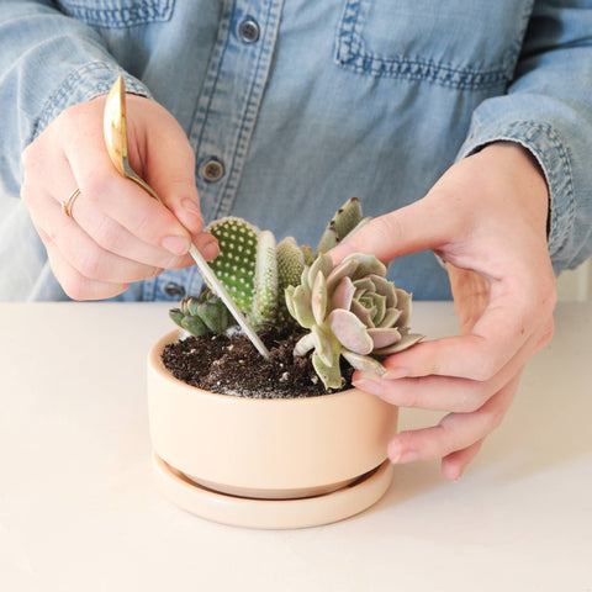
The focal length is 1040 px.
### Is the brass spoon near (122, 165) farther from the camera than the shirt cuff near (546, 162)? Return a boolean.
false

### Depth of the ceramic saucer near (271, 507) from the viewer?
53.7 centimeters

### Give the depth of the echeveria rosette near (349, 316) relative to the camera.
49.4 centimeters

